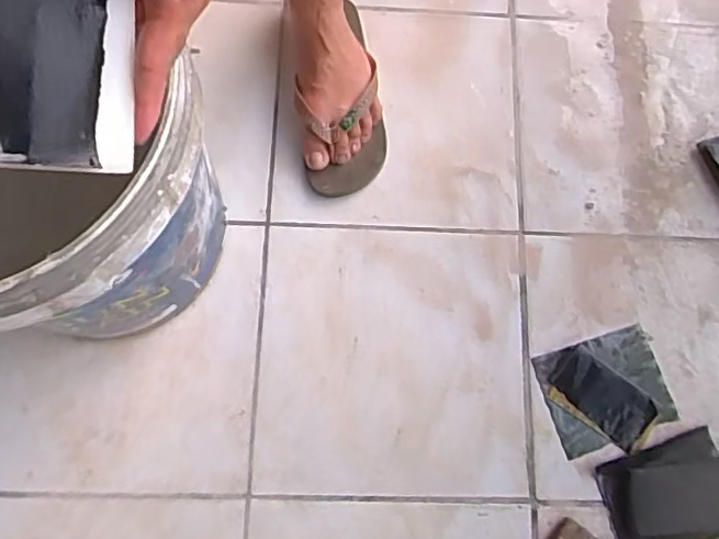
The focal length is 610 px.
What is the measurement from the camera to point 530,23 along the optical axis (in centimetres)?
81.7

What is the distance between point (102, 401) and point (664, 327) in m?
0.654

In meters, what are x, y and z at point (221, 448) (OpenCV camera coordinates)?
(-0.152, 0.197, 0.686)

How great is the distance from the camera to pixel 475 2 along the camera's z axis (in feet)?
2.742

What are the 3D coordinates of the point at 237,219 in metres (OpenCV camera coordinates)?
(-0.147, -0.061, 0.742)

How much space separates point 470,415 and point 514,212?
0.823ft

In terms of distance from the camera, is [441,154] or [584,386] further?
[441,154]

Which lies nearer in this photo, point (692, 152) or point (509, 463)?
point (509, 463)

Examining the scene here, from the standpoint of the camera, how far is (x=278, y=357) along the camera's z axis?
710mm

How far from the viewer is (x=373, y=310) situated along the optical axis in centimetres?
72.3

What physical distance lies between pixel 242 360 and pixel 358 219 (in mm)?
217

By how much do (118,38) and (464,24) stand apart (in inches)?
22.89

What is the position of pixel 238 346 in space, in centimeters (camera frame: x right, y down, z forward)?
(-13.9, 8.8, 71.2)

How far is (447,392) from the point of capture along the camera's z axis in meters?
0.700

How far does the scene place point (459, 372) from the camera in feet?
2.314

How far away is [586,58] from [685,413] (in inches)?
18.34

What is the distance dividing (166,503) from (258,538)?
0.106 m

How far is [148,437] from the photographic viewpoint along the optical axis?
0.686 metres

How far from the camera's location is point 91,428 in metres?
0.685

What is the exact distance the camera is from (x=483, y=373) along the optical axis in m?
0.704

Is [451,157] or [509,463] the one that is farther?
[451,157]
